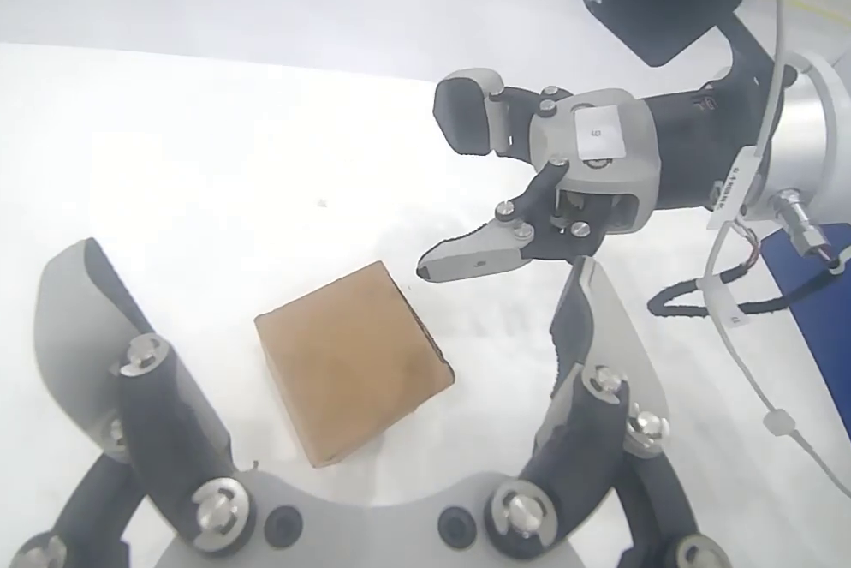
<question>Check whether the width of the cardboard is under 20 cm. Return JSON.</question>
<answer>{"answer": true}</answer>
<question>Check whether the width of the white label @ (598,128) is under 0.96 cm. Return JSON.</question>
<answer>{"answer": false}</answer>
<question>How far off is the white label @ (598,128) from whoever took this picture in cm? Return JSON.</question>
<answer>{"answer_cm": 19.5}</answer>
